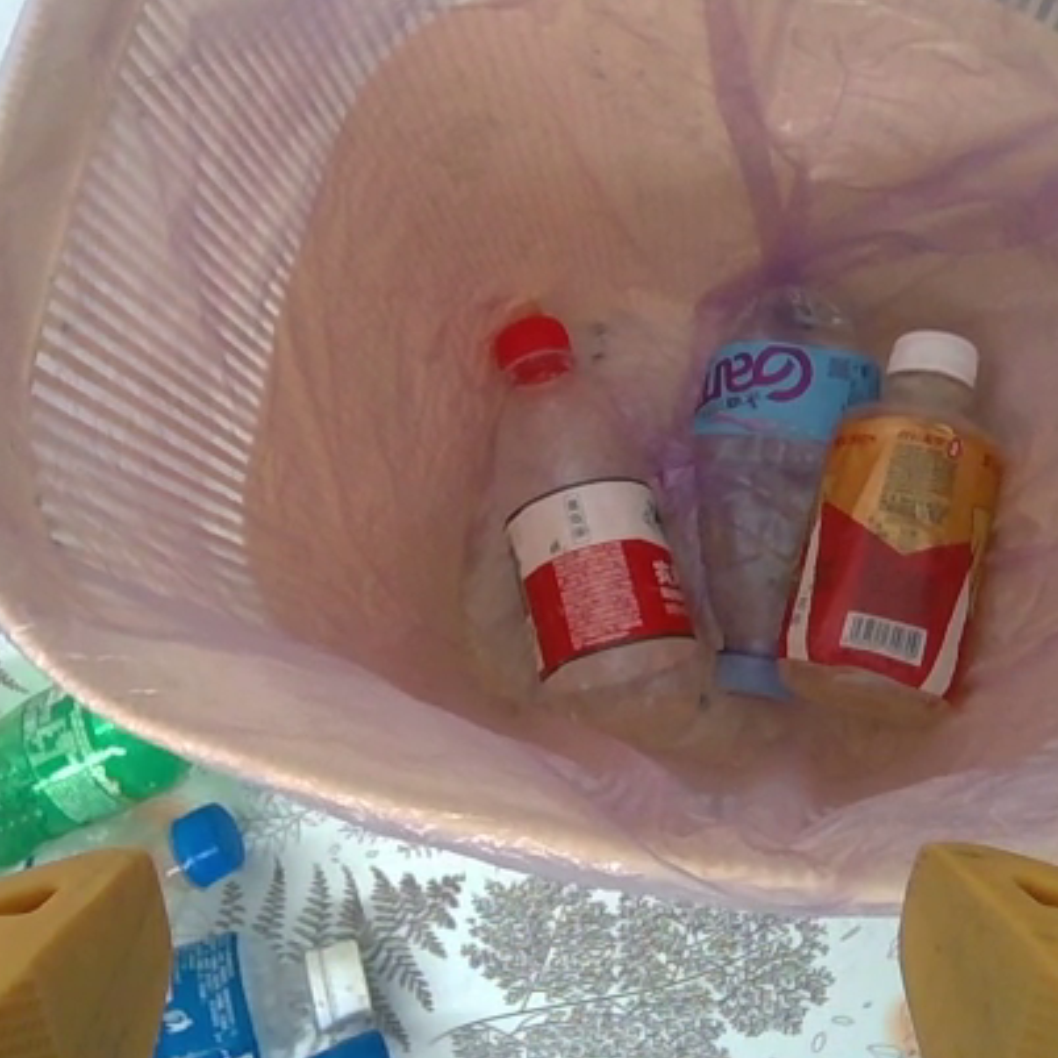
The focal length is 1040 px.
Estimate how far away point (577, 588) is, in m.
0.382
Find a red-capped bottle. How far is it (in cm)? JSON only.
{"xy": [582, 567], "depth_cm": 38.4}
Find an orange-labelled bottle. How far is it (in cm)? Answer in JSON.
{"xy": [890, 551], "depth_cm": 32.8}
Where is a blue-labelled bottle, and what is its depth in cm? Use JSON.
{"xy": [764, 485], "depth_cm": 40.1}
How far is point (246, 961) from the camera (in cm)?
43.5
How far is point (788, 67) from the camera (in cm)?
32.0
